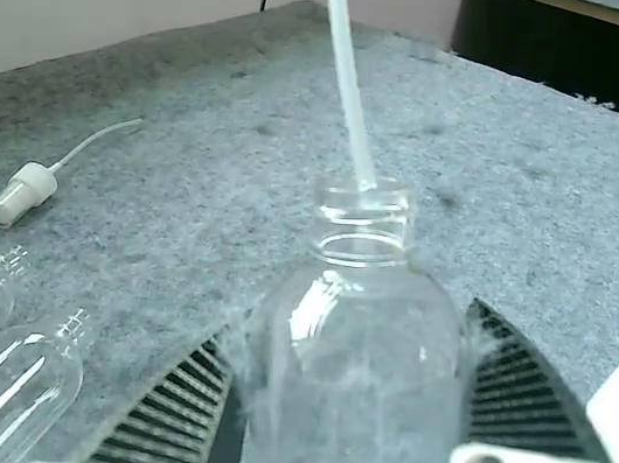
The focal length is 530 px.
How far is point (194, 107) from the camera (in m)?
0.442
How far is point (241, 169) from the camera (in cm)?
37.8
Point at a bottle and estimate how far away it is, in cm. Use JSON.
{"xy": [354, 379], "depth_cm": 10.7}
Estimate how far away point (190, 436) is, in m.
0.094
